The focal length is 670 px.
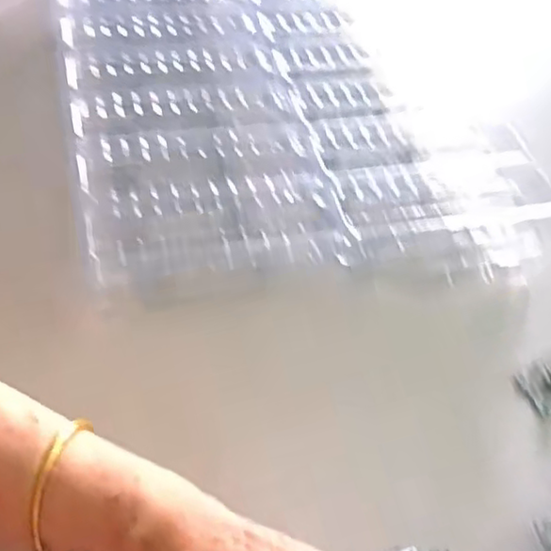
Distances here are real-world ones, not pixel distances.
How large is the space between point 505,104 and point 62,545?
0.99 m

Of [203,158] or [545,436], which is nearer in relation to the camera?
[545,436]

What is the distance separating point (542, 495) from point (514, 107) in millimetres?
805

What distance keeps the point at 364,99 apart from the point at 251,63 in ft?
0.34

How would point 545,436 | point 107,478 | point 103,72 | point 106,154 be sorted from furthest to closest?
point 103,72, point 106,154, point 545,436, point 107,478

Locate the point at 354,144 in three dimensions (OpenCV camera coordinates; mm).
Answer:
(61, -104, 525)

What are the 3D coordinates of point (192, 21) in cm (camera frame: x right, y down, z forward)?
(-7.6, -23.1, 59.1)

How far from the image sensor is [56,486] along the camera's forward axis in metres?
0.31

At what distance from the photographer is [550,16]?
40.10 inches

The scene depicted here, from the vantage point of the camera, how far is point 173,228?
0.45 meters

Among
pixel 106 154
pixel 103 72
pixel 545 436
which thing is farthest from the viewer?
pixel 103 72

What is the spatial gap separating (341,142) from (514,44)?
679 mm

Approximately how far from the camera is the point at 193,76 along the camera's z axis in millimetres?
551

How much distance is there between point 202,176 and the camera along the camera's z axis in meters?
0.48

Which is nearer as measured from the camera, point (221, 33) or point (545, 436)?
point (545, 436)

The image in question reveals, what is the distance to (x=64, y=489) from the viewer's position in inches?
12.18

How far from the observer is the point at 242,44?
0.58 metres

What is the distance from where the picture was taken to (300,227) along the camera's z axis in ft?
1.55

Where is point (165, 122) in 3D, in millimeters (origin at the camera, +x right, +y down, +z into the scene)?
(-87, -120, 513)

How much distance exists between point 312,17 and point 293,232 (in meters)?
0.26

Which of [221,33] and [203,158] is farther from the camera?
[221,33]

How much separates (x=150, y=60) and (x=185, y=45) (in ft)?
0.13

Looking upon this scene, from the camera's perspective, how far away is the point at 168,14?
23.19 inches
